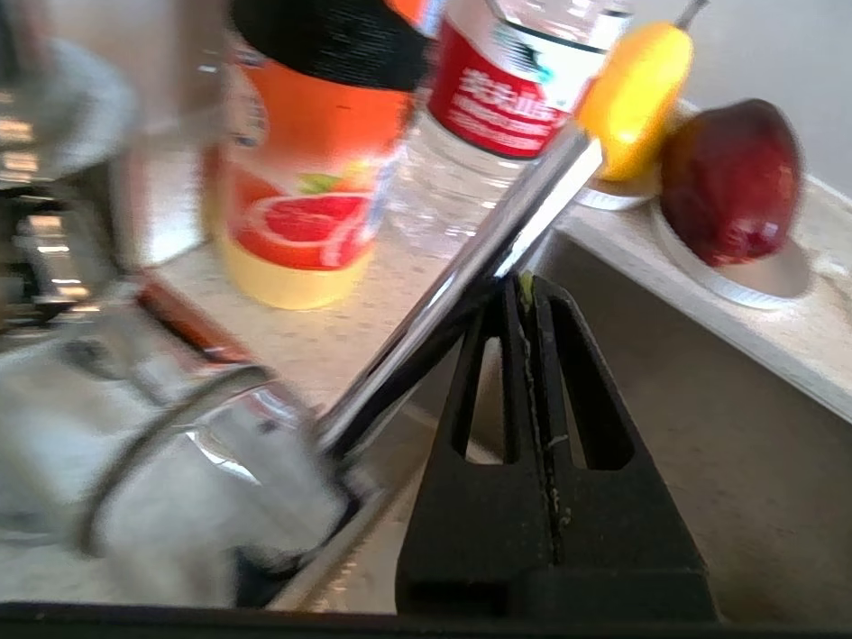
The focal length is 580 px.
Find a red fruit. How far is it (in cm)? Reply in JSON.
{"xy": [732, 164], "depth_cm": 31.8}
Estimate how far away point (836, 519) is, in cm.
36.7
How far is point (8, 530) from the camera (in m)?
0.15
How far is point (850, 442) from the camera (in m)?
0.33
